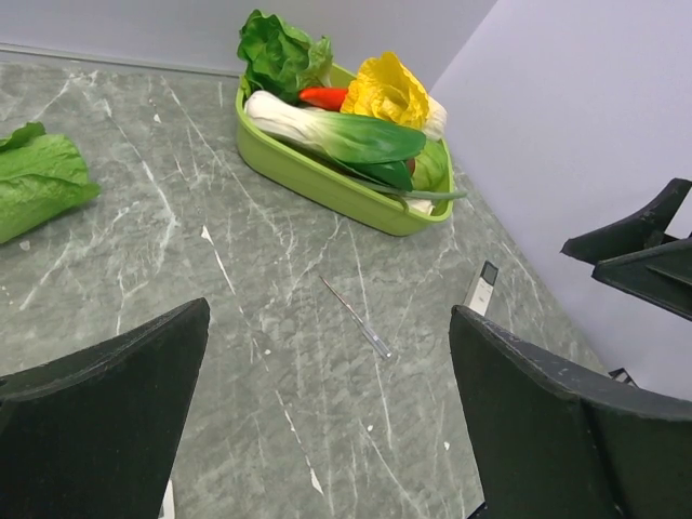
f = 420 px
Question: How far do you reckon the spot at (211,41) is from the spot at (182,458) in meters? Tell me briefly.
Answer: Around 0.584 m, point to point.

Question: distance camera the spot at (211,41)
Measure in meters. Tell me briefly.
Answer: About 0.644 m from the camera.

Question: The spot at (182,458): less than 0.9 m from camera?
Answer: Yes.

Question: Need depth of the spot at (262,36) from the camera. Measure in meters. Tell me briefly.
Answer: Around 0.558 m.

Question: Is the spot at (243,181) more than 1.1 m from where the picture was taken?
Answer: No.

